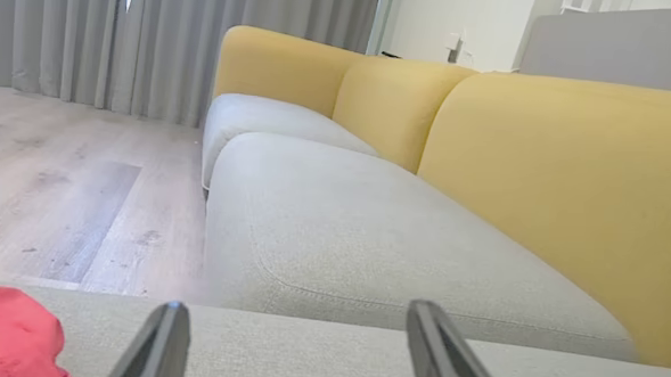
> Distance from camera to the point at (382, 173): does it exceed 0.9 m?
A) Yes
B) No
A) Yes
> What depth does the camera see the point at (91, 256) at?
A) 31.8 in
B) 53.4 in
B) 53.4 in
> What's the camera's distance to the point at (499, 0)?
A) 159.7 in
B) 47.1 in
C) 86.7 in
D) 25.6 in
C) 86.7 in
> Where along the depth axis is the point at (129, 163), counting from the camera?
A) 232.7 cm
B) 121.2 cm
A) 232.7 cm
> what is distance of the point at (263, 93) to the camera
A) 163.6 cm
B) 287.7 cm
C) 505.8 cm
B) 287.7 cm
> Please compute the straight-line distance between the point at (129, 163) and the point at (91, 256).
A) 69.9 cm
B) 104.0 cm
B) 104.0 cm
